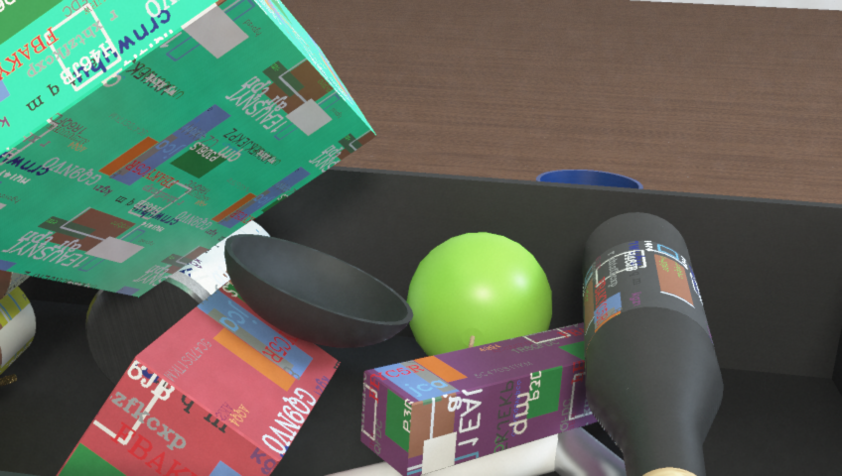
Operator: Under 400 millimetres from the camera, point (65, 324)?
Robot: Nope
Operator: How far away from the viewer does the bowl at (314, 287) sit?
Robot: About 520 millimetres
Operator: Work out how far the box at (476, 401) is from the bowl at (314, 287).
Robot: About 116 millimetres
